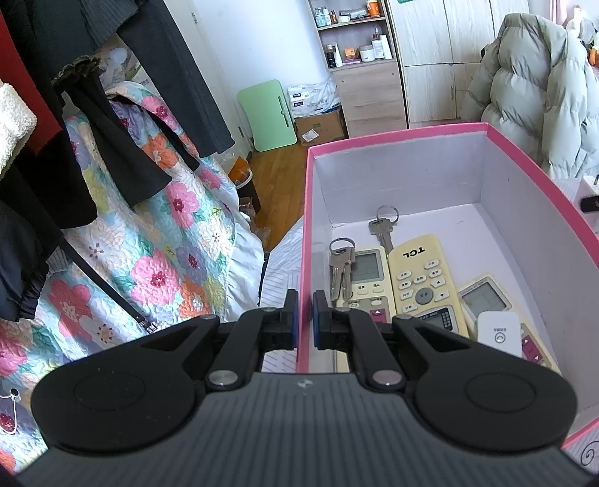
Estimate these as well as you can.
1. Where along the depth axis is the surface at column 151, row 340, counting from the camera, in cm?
Around 6.8 centimeters
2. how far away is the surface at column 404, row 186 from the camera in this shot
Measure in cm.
Around 30.1 centimeters
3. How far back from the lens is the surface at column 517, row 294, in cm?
Around 20.6 centimeters
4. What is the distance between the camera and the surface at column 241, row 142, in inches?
Around 90.8 inches
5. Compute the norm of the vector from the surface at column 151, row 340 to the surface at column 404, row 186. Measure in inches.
Around 11.6 inches
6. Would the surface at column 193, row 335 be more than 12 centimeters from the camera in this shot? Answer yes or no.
No
